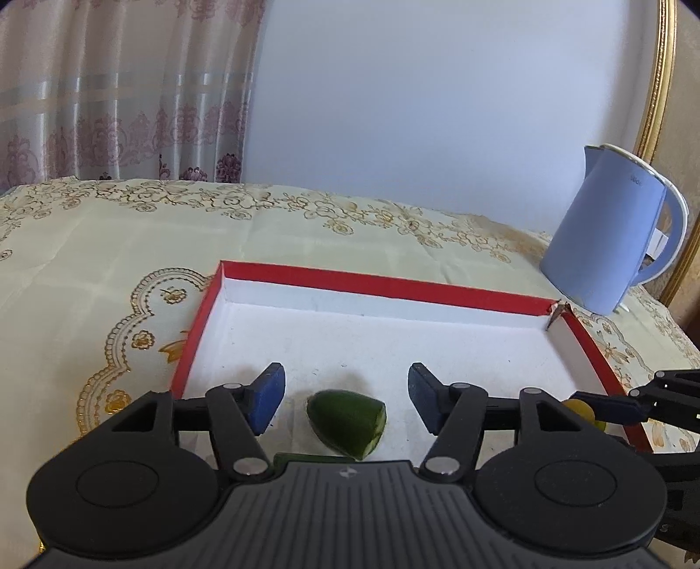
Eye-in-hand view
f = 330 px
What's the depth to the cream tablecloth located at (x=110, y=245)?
Somewhere near 25.9 centimeters.
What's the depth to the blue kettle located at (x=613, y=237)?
Somewhere near 33.2 centimeters.
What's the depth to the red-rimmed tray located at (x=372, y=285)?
Somewhere near 24.7 centimeters.
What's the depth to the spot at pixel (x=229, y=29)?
Somewhere near 75.6 centimeters.
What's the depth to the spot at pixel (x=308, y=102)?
Somewhere near 95.1 centimeters.
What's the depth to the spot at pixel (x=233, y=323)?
Somewhere near 22.0 centimeters.
